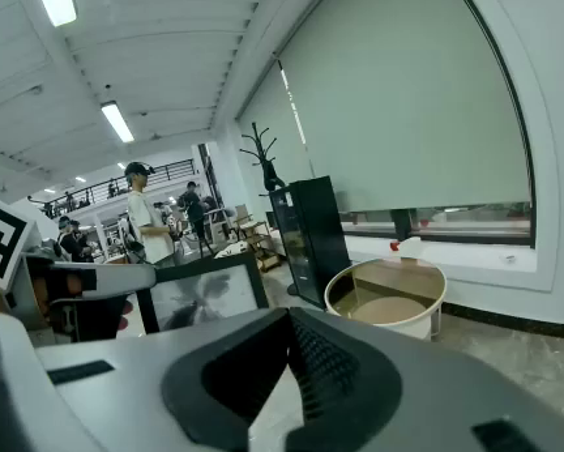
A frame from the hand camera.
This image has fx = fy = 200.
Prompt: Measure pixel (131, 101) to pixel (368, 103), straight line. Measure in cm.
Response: Looks like 301.8 cm.

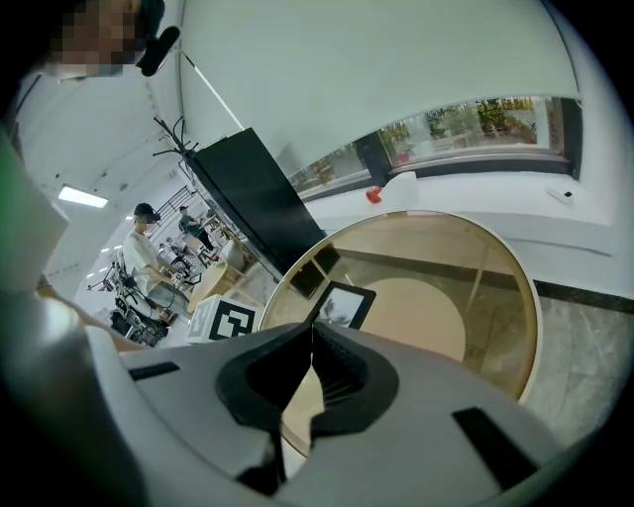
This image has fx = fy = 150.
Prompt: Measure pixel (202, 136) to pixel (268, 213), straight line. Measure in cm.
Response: Looks like 198.4 cm.

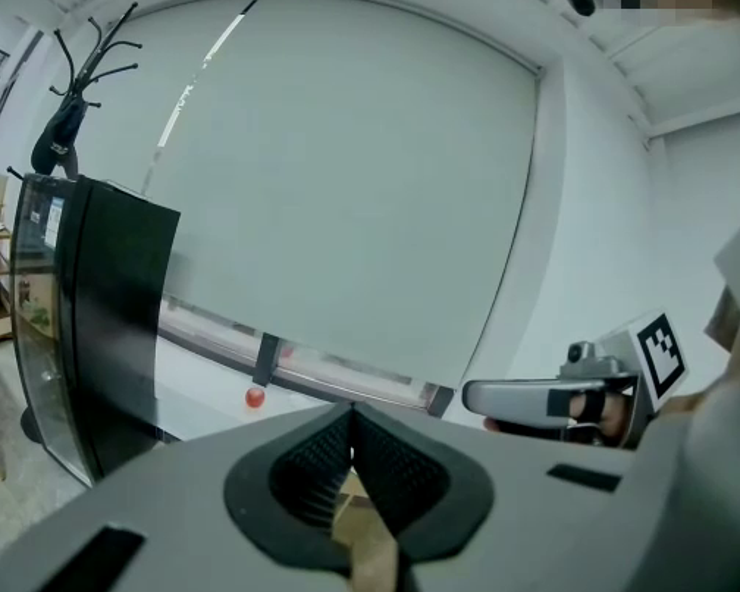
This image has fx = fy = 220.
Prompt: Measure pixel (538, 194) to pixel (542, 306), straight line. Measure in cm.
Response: Looks like 52.8 cm.

